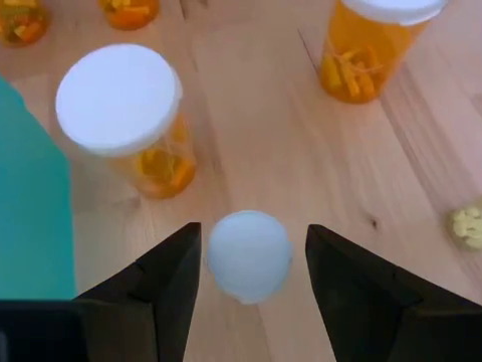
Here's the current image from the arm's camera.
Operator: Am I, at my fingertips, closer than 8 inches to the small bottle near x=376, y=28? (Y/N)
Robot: Y
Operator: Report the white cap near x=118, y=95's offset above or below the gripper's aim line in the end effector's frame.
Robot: The TCP, moving up or down in the gripper's own frame to center on the white cap near x=118, y=95, needs to go 1.8 inches up.
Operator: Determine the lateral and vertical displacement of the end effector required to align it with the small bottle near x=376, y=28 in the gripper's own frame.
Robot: You'd move 2.0 inches to the right and 2.8 inches up.
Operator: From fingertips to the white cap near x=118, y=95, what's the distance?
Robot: Something like 2.8 inches.
